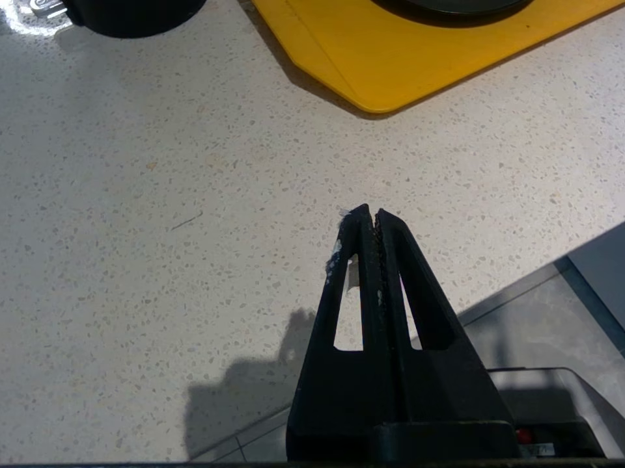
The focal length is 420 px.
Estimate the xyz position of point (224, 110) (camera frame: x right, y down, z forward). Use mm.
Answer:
(-73, -103, 359)

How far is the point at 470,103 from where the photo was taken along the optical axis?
1.155 ft

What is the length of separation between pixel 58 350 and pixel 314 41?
29.7cm

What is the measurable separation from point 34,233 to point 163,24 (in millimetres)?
214

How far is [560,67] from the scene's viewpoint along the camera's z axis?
36.3cm

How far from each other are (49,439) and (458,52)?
424mm

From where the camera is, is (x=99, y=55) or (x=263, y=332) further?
(x=99, y=55)

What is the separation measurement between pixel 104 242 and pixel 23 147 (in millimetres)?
119

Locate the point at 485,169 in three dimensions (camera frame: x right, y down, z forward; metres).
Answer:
(0.136, -0.050, 0.325)

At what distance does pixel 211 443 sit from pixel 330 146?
228 millimetres

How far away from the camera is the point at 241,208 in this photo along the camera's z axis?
0.32m

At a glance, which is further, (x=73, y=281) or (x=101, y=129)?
(x=101, y=129)

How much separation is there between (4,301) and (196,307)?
13.5 centimetres

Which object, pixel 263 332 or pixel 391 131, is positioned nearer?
pixel 263 332

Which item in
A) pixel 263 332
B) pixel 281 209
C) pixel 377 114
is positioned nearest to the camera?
pixel 263 332

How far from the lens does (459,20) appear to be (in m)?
0.39

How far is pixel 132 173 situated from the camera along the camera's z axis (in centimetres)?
33.9

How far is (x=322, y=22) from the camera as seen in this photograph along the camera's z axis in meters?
0.39

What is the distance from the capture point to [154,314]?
0.29 meters

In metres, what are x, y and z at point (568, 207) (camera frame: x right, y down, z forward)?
(0.194, -0.020, 0.309)

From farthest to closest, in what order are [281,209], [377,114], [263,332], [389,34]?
[389,34], [377,114], [281,209], [263,332]

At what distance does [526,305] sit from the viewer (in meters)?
1.12

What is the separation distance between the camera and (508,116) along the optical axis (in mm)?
345
